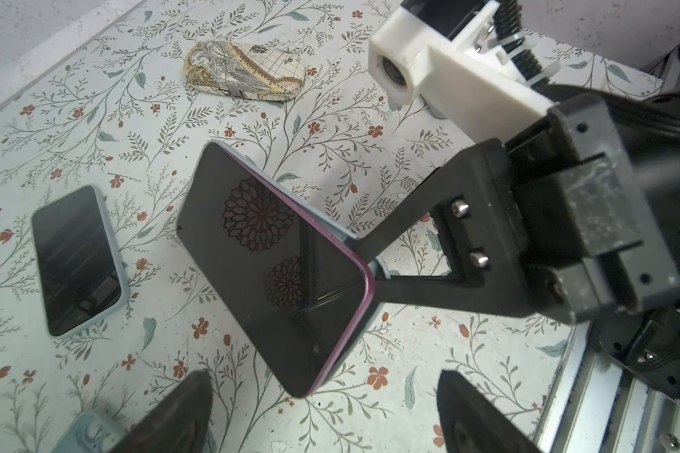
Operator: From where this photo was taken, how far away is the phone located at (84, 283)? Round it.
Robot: 0.28 metres
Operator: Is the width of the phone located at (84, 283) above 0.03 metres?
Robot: Yes
